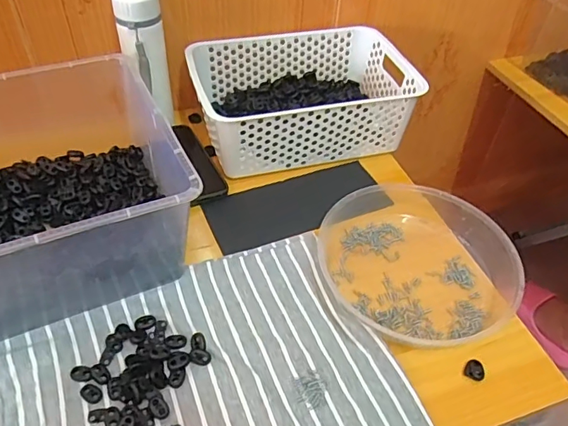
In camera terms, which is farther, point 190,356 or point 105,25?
point 105,25

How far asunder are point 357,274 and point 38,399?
35.6 centimetres

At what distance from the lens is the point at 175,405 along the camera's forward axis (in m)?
0.464

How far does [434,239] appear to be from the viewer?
629mm

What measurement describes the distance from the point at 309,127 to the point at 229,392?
0.351 m

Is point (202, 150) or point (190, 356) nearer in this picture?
point (190, 356)

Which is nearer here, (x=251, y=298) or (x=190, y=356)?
(x=190, y=356)

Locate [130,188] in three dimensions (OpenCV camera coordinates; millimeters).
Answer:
(-191, -30, 612)

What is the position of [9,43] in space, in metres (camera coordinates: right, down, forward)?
(-0.367, -0.226, 0.657)

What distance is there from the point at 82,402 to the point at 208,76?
0.504 metres

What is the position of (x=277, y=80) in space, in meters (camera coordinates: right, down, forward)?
(-0.010, -0.216, 0.803)

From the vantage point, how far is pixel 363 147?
72.2cm

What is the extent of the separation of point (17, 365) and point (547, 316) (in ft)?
3.386

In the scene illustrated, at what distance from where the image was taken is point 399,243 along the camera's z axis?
0.622m

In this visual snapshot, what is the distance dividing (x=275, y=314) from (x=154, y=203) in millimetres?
187

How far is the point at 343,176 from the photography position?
0.728 meters

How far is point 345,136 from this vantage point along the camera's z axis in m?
0.693

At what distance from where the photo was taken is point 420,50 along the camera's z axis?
35.59 inches

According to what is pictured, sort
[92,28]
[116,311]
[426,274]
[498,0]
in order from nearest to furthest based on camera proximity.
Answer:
[116,311] < [426,274] < [92,28] < [498,0]

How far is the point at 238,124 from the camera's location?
617 millimetres

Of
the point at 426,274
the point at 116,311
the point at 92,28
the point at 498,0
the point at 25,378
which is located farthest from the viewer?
the point at 498,0

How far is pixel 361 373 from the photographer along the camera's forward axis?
19.49 inches

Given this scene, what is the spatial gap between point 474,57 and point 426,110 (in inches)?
5.23
